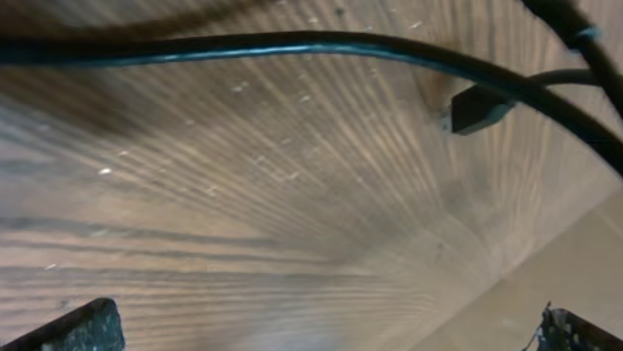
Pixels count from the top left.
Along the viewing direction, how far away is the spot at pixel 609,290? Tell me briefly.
Looks like 77.1cm.

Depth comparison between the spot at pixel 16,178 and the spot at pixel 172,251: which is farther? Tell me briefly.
The spot at pixel 172,251, it's more distant.

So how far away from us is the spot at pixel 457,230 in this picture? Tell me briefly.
36.3cm or so.

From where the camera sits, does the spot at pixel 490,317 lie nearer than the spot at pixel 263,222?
Nope

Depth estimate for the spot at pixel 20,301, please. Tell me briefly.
13.9cm from the camera.

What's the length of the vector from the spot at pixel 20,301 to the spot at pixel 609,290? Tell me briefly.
I'd say 92.5cm.

